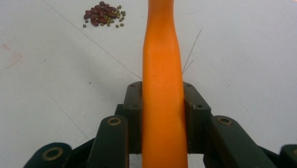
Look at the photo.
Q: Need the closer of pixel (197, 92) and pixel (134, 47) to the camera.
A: pixel (197, 92)
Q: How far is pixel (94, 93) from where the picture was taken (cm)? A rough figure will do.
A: 20
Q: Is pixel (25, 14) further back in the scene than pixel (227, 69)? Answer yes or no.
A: Yes.
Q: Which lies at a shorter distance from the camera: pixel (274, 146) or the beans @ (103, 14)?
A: pixel (274, 146)
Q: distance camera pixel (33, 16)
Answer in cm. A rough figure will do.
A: 26
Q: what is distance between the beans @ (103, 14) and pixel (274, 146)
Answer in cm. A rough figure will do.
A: 29
